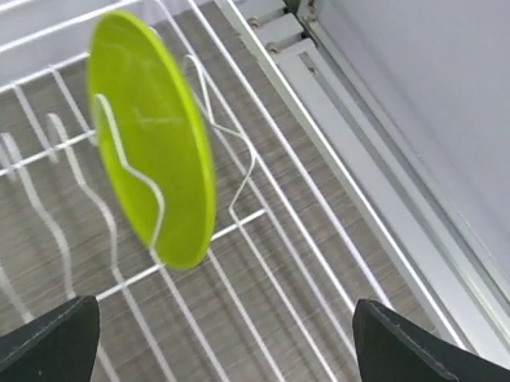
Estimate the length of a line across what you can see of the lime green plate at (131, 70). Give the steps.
Actual span ~ 14.4 cm
Edges: (110, 14), (194, 264)
Span in pixels = sqrt((194 - 110)**2 + (264 - 14)**2) = 264 px
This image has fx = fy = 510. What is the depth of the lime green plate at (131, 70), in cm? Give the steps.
Distance from the camera = focal length * actual span / span in pixels = 510 * 14.4 / 264 = 27.8 cm
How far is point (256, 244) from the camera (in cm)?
36.4
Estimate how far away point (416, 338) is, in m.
0.111
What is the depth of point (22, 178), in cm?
35.6
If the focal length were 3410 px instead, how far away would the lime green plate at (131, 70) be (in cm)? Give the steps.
Distance from the camera = focal length * actual span / span in pixels = 3410 * 14.4 / 264 = 186.0 cm
